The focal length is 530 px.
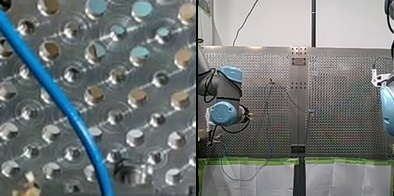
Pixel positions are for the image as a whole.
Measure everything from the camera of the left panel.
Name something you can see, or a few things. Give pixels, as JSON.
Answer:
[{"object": "blue cable", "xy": [32, 59]}]

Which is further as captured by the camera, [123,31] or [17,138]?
[17,138]

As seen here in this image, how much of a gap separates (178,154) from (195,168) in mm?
11

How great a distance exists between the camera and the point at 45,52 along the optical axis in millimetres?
247

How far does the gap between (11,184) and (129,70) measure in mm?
84

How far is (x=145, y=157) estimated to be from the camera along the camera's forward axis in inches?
10.26

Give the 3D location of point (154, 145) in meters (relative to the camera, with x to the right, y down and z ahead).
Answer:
(0.027, 0.023, 0.258)

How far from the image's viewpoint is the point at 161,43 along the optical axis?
0.789 feet

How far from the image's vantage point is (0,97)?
0.26m

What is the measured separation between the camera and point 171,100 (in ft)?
0.82

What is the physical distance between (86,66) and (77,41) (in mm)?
12

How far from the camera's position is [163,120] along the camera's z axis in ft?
0.83

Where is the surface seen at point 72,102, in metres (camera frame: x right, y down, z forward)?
(-0.012, 0.002, 0.253)

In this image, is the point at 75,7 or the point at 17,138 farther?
the point at 17,138

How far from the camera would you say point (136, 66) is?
0.804 ft

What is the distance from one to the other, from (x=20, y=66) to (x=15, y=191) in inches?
2.61

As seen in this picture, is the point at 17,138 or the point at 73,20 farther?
the point at 17,138

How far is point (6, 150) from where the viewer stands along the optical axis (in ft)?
0.87
